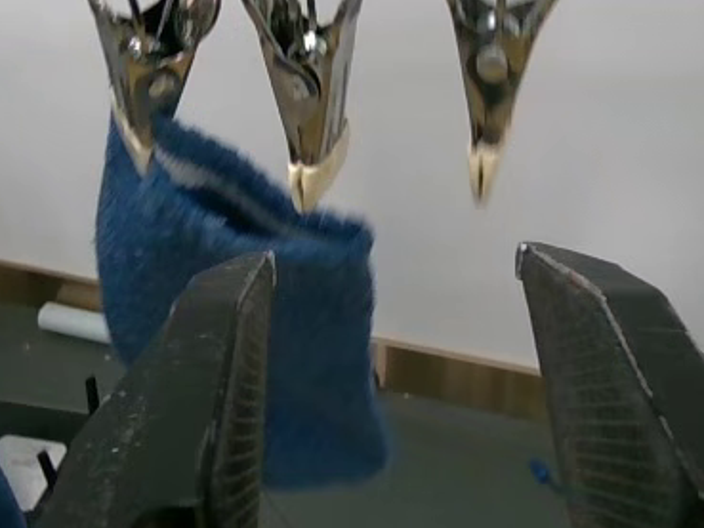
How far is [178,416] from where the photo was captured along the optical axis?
6.7cm

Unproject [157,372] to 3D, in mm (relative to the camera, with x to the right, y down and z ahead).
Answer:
(-19, 10, 73)

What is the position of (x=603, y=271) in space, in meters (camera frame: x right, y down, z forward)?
(0.030, 0.001, 0.088)

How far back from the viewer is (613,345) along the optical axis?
2.97 inches

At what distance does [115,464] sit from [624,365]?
0.05 metres

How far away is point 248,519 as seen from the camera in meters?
0.08

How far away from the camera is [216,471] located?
6.5 cm

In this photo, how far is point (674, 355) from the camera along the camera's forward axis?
0.07 metres

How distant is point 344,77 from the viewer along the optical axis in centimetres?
17.9

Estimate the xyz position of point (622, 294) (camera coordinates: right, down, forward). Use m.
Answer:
(0.029, 0.003, 0.081)

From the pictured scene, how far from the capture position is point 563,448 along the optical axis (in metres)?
0.09

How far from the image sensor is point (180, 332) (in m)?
0.08

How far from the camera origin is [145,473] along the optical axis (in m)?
0.06
